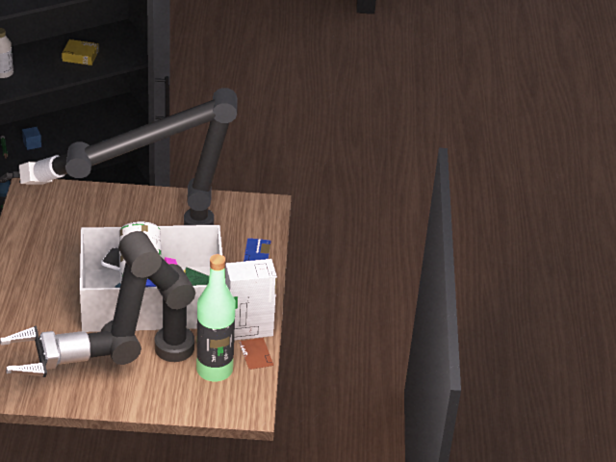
Estimate the camera's range to pixel (297, 91). Round it. about 5.0m
The card at (257, 249) — depth? Round it. about 3.4m
Give the depth of the box at (252, 297) relative to the camera. Round it. about 3.1m
closer one? pixel (392, 371) / pixel (243, 287) pixel (243, 287)
From this vantage point, how far off is the bottle at (216, 325)? Round it. about 3.0m
